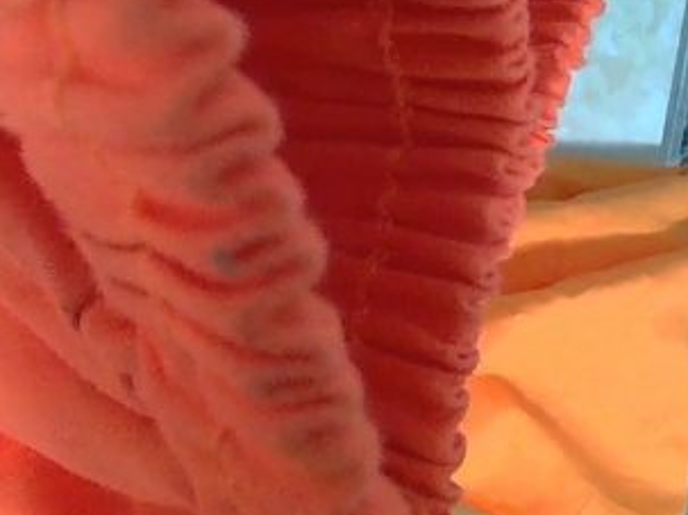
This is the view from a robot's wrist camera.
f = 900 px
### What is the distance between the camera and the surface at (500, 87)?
Around 3.0 inches.

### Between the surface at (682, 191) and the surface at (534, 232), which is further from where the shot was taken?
The more distant is the surface at (682, 191).

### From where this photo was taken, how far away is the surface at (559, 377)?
The camera is 13.8 inches from the surface at (559, 377).

